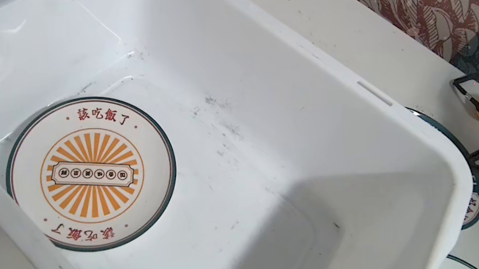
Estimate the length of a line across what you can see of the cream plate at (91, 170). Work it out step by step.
Real span ≈ 17.5 cm
Edge pixels: (41, 114), (147, 228)
Apparent span = √((147 − 41)² + (228 − 114)²) = 156 px
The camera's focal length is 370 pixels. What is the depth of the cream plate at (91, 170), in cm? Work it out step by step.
Distance from the camera = focal length × real span ÷ apparent span = 370 × 17.5 ÷ 156 = 41.5 cm
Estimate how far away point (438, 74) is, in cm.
63.5
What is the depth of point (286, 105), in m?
0.421
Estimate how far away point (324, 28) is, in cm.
65.1
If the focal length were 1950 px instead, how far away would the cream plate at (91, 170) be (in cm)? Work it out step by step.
Distance from the camera = focal length × real span ÷ apparent span = 1950 × 17.5 ÷ 156 = 218.8 cm
